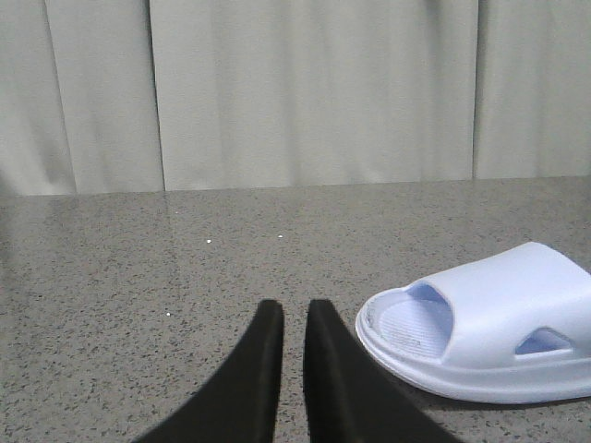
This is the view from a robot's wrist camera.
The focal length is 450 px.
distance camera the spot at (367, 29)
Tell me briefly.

From the viewpoint of this photo, the spot at (367, 29) is 0.599 metres away.

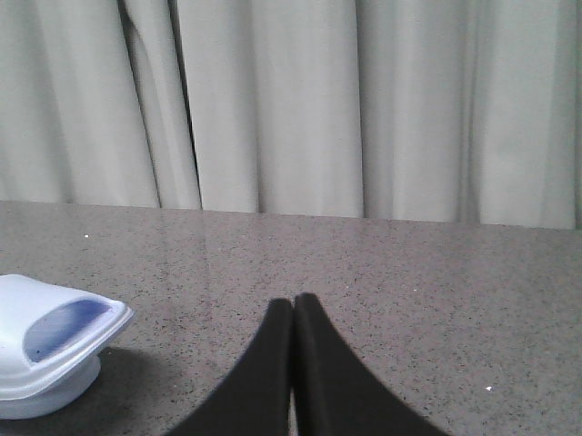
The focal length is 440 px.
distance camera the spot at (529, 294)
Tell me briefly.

From the viewpoint of this photo, the spot at (529, 294) is 0.470 metres away.

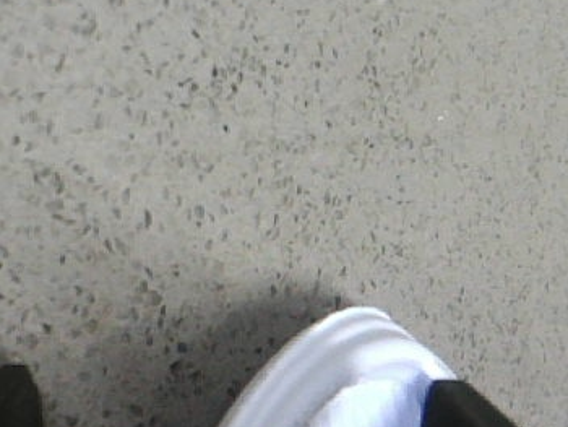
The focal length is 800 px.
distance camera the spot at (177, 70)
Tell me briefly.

From the viewpoint of this photo, the spot at (177, 70) is 0.153 metres away.

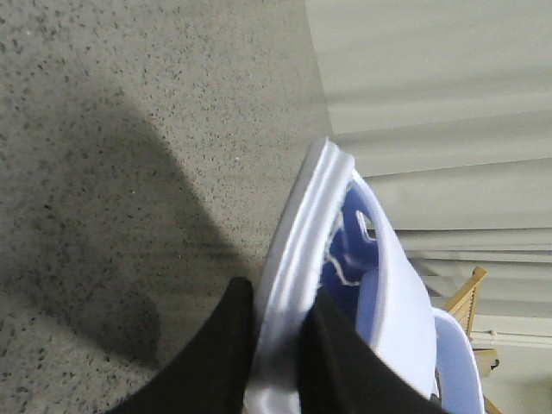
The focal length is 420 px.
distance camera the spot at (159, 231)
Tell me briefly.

From the viewpoint of this photo, the spot at (159, 231) is 0.229 metres away.

